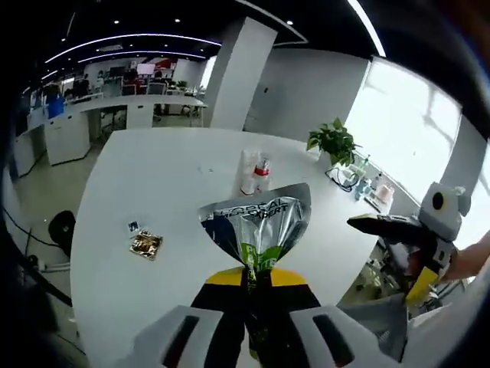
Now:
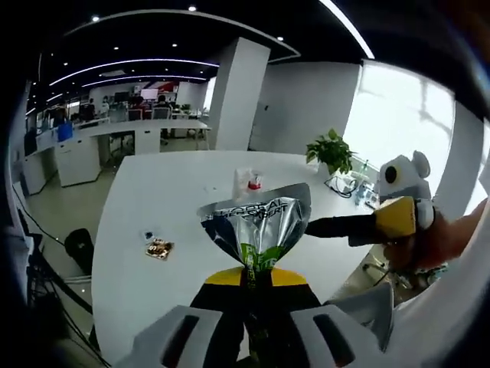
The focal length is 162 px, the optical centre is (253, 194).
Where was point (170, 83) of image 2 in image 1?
[168, 60]
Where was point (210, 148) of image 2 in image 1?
[204, 126]
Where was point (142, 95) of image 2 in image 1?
[138, 70]
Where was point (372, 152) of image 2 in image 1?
[373, 147]
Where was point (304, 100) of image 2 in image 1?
[306, 86]
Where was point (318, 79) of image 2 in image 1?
[323, 68]
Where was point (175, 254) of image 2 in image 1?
[164, 251]
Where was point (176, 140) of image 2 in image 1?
[169, 117]
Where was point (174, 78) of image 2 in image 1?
[173, 55]
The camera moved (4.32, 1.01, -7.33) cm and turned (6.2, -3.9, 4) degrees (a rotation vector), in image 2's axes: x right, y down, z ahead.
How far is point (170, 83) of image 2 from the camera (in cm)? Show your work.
Same point in image 1: (168, 60)
Lens distortion: too large to triangulate
Estimated depth ~ 441.0 cm
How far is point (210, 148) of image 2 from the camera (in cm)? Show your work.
Same point in image 1: (204, 126)
Lens distortion: too large to triangulate
Estimated depth ~ 296.7 cm
